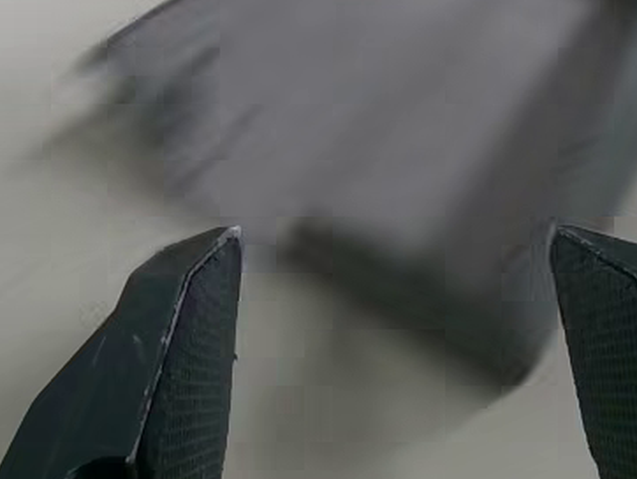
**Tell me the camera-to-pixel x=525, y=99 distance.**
approximately 18.7 centimetres

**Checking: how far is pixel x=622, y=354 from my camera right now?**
approximately 7.8 centimetres

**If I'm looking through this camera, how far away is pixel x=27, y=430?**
approximately 6.4 centimetres

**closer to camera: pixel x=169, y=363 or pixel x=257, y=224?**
pixel x=169, y=363

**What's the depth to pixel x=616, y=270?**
approximately 8.1 centimetres

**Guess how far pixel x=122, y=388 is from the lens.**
approximately 6.5 centimetres

